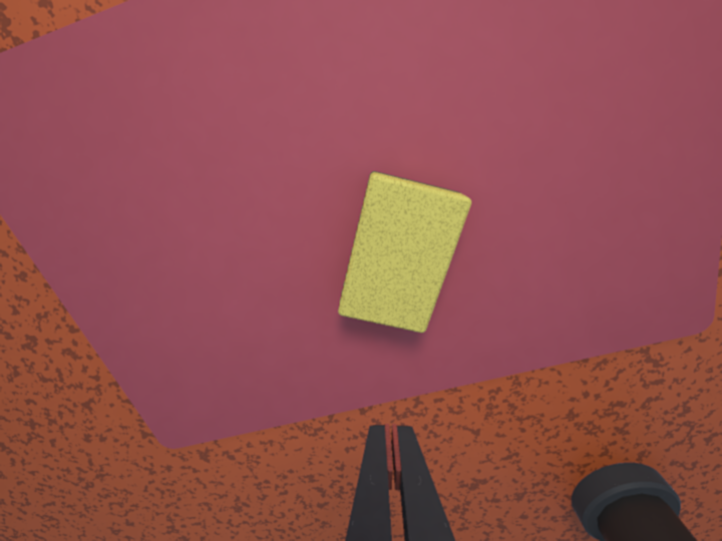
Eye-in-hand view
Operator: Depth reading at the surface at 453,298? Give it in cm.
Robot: Around 26.2 cm
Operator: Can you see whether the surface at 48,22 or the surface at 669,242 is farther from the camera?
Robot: The surface at 669,242
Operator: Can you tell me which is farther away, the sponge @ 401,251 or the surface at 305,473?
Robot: The surface at 305,473
